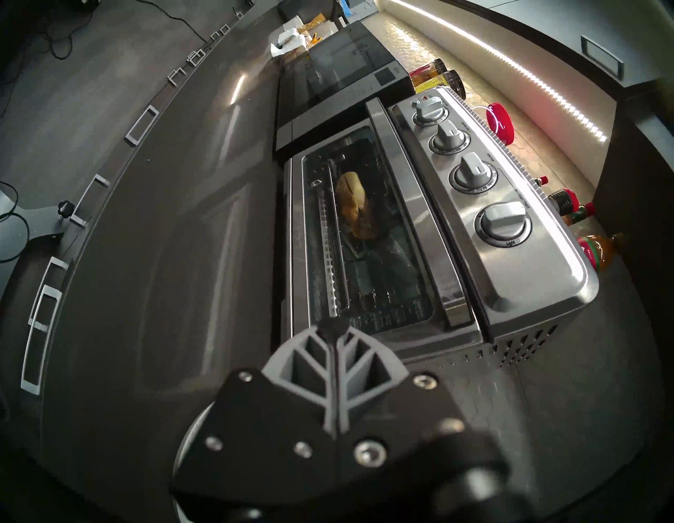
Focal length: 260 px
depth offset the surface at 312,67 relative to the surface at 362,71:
0.15 metres
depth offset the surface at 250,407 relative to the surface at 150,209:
-0.17 metres
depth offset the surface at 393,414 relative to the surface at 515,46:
-0.45 metres
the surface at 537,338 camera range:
0.24 metres
